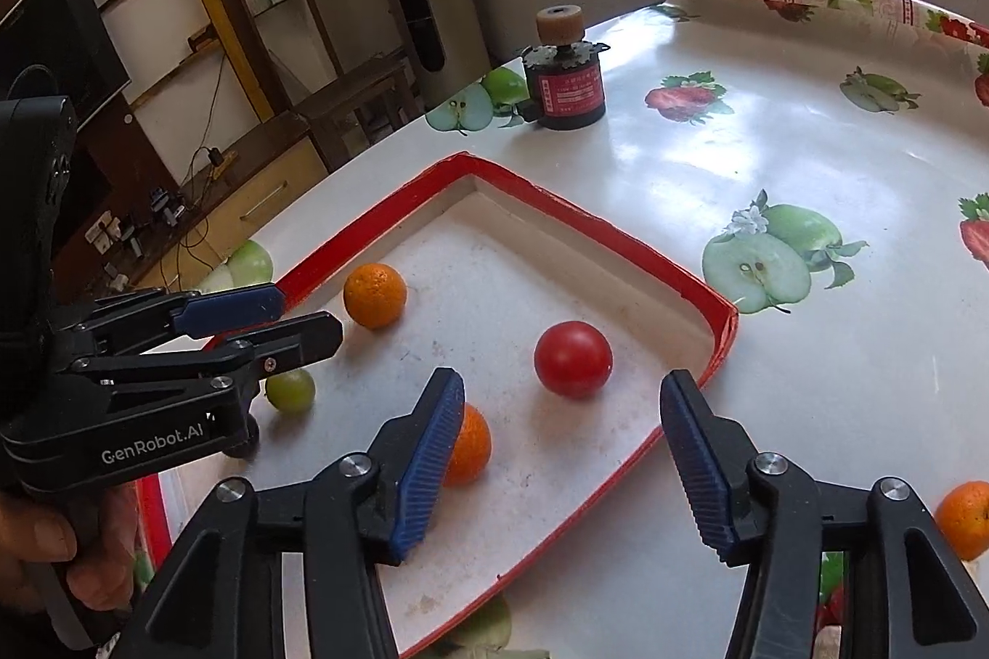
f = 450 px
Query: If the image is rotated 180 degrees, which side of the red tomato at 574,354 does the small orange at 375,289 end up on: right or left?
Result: right
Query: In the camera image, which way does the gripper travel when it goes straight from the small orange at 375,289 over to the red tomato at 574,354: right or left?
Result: right
